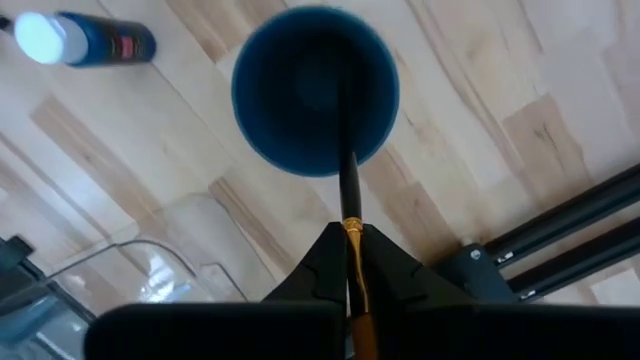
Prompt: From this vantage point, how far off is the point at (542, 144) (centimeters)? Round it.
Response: Looks like 29 centimeters.

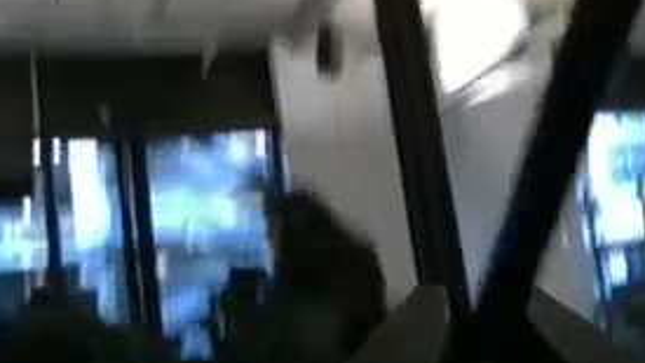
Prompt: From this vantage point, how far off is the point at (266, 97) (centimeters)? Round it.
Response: Looks like 467 centimeters.

